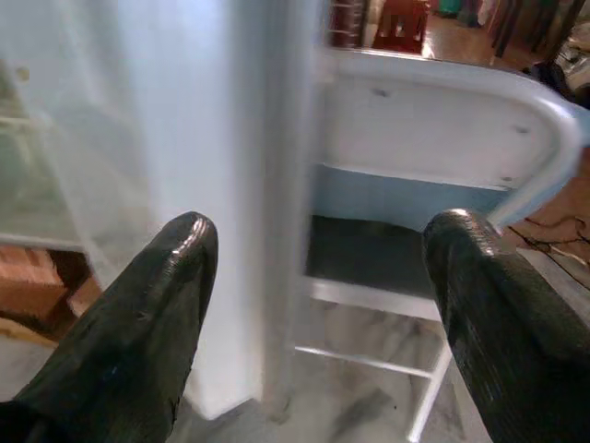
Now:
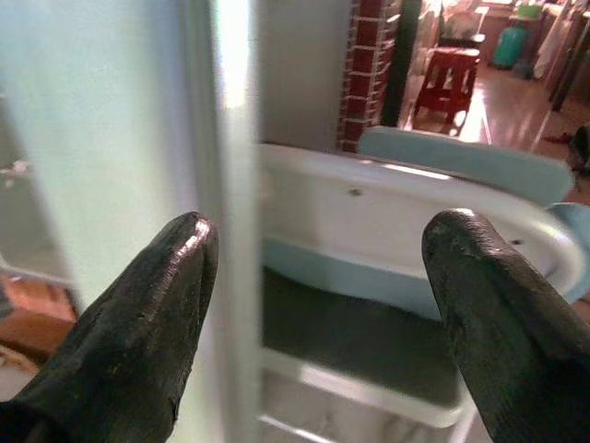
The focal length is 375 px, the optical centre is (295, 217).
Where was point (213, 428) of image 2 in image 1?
[261, 331]
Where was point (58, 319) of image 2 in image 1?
[42, 284]
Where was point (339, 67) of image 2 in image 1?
out of view
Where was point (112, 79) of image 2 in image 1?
out of view
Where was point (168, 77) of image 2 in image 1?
out of view
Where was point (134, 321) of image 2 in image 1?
on the gripper
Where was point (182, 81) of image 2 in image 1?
out of view
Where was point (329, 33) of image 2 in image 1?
out of view
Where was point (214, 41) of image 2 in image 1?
out of view
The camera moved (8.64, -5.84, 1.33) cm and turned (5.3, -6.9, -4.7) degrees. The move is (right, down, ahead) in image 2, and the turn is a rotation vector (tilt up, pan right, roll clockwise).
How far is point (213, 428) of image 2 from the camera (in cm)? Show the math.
Match in image 1: (261, 331)
Lens distortion: small
With the camera's turn undone = (261, 331) rotated by (-5.3, 6.9, 4.7) degrees = (295, 368)
Shift in x = 295 - 213 = 82 px
Pixels from centre = 295 - 295 = 0 px
Depth = (focal length * move right - pixels from centre * move ahead) / shift = (375 * 8.64 - 0 * 1.33) / 82 = (3240 - 0) / 82 = 3240 / 82 = 39.5 cm
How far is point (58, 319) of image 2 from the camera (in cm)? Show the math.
Match in image 1: (42, 284)
Lens distortion: small
With the camera's turn undone = (42, 284) rotated by (-5.3, 6.9, 4.7) degrees = (94, 296)
Shift in x = 94 - 58 = 36 px
Pixels from centre = 94 - 295 = -201 px
Depth = (focal length * move right - pixels from centre * move ahead) / shift = (375 * 8.64 - (-201) * 1.33) / 36 = (3240 - (-267.33)) / 36 = 3507.33 / 36 = 97.4 cm
